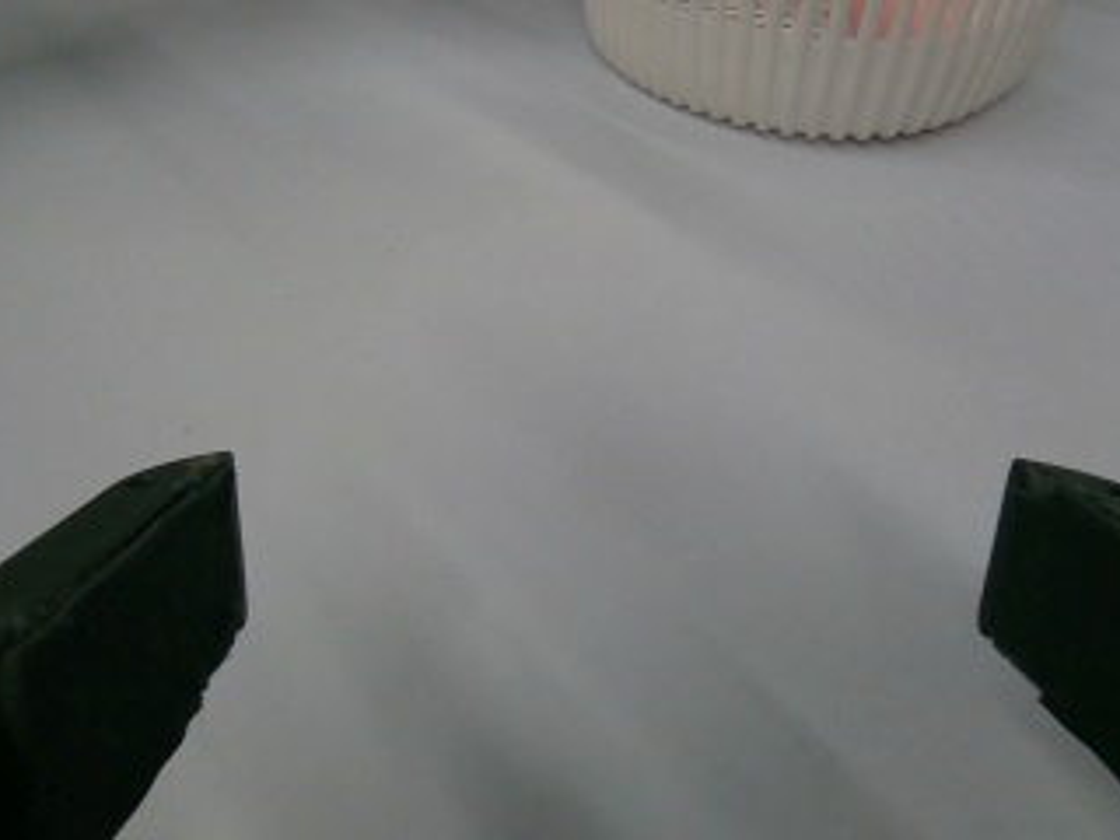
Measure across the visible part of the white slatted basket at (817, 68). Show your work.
Actual size ≈ 11.8 cm
Edges: (621, 70), (1027, 70)
Apparent size = 1027 − 621 = 406 px
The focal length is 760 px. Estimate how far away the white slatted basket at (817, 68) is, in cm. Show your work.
Depth = focal length × actual size / apparent size = 760 × 11.8 / 406 = 22.1 cm
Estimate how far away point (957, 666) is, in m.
0.125
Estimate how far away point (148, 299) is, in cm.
20.7
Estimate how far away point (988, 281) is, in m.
0.181
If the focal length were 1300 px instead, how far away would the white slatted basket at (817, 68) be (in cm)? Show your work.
Depth = focal length × actual size / apparent size = 1300 × 11.8 / 406 = 37.8 cm
